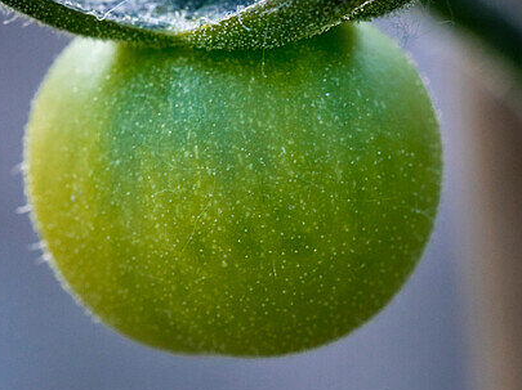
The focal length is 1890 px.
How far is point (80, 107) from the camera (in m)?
0.090
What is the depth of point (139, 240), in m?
0.089
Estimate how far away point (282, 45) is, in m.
0.089
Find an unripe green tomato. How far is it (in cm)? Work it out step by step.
Pixel: (233, 185)
Edge pixels: (29, 192), (440, 180)
Apparent size = sqrt((440 - 29)^2 + (192 - 180)^2) = 411 px
Physical size ≈ 1.9 cm
Depth = focal length * physical size / apparent size = 1890 * 1.9 / 411 = 8.7 cm
